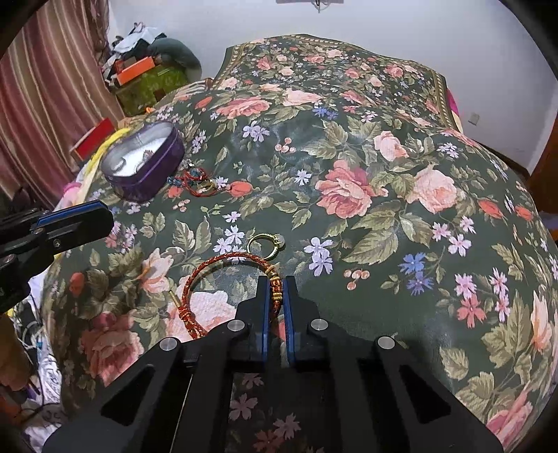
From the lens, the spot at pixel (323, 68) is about 44.9 cm away.
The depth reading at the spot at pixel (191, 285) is 13.1 cm.
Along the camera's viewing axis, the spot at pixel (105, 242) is 15.3 cm out.
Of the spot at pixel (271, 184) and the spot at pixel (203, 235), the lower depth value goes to the spot at pixel (203, 235).
